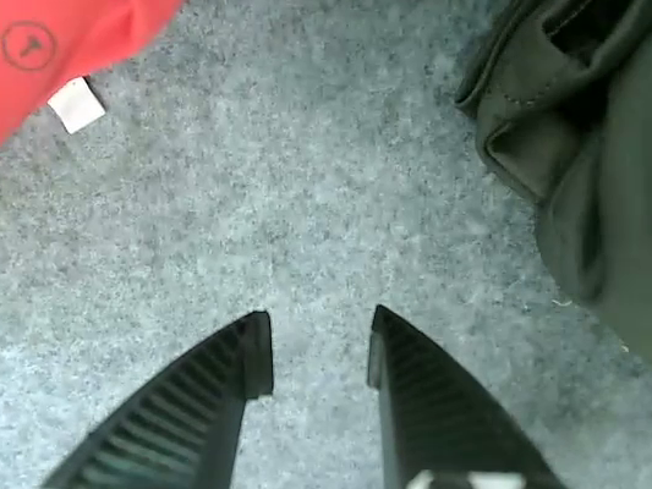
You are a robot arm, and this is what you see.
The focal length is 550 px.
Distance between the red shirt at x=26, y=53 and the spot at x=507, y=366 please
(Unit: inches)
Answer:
Close to 7.4 inches.
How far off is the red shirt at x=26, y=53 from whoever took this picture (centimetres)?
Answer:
Estimated at 12.3 centimetres.
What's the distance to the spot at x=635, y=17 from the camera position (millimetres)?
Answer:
That's 133 millimetres.
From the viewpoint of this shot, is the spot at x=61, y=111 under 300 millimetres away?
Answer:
yep
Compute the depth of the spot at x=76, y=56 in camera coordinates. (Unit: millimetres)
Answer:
Estimated at 134 millimetres.
